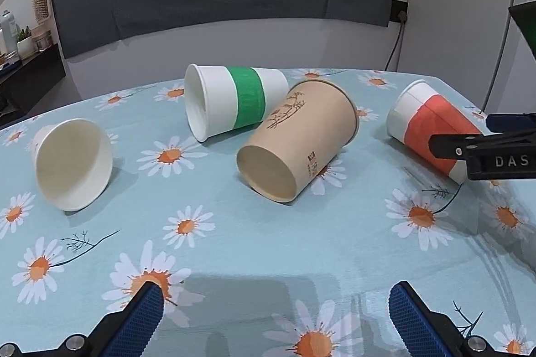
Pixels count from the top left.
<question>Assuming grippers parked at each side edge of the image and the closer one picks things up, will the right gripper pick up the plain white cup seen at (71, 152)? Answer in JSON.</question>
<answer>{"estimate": "no"}</answer>
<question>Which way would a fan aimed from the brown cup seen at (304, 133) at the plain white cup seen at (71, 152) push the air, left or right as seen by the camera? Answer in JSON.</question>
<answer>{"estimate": "left"}</answer>
